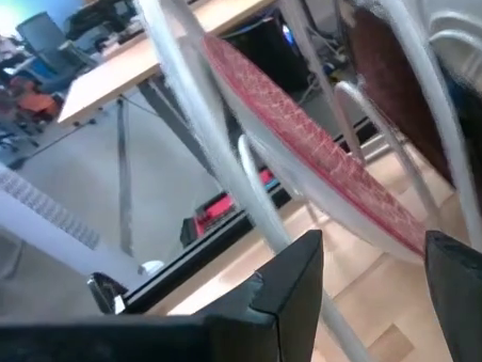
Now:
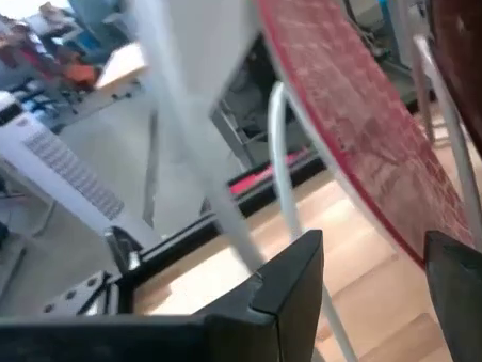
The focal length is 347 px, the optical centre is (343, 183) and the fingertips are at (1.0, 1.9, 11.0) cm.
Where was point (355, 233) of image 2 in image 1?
[334, 250]
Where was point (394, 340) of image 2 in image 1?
[371, 351]
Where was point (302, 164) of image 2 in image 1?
[274, 188]
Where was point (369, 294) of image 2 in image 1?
[345, 311]
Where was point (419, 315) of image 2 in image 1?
[388, 328]
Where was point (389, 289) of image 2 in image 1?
[361, 306]
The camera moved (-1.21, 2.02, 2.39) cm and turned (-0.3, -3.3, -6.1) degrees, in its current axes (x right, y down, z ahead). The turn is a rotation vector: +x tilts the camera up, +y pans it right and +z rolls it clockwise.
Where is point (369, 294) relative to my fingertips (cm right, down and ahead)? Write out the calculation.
In image 1: (345, 311)
Lens distortion: small
Corrected for the turn = (345, 311) rotated by (0.3, 3.3, 6.1) degrees = (351, 310)
Parallax in x = 351 - 369 = -18 px
Pixels from centre = 351 - 343 = 8 px
Depth = (focal length * move right - pixels from centre * move ahead) / parallax = (347 * (-1.21) - 8 * 2.39) / (-18) = (-419.87 - 19.12) / (-18) = -438.99 / (-18) = 24.4 cm
Right of the camera = (x - centre x) * depth / focal length = (369 - 343) * 24.4 / 347 = 1.8 cm
Down from the camera = (y - centre y) * depth / focal length = (294 - 183) * 24.4 / 347 = 7.8 cm
From the fingertips = (right, down, depth) - fingertips = (1.8, 7.8, 24.4) - (1.0, 1.9, 11.0) = (0.8, 5.9, 13.4) cm
Between the fingers? no
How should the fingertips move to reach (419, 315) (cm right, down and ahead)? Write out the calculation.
In image 1: (388, 328)
Lens distortion: small
Corrected for the turn = (388, 328) rotated by (0.3, 3.3, 6.1) degrees = (393, 332)
Parallax in x = 393 - 419 = -26 px
Pixels from centre = 393 - 343 = 50 px
Depth = (focal length * move right - pixels from centre * move ahead) / parallax = (347 * (-1.21) - 50 * 2.39) / (-26) = (-419.87 - 119.5) / (-26) = -539.37 / (-26) = 20.7 cm
Right of the camera = (x - centre x) * depth / focal length = (419 - 343) * 20.7 / 347 = 4.5 cm
Down from the camera = (y - centre y) * depth / focal length = (315 - 183) * 20.7 / 347 = 7.9 cm
From the fingertips = (right, down, depth) - fingertips = (4.5, 7.9, 20.7) - (1.0, 1.9, 11.0) = (3.5, 6.0, 9.7) cm
Between the fingers? no
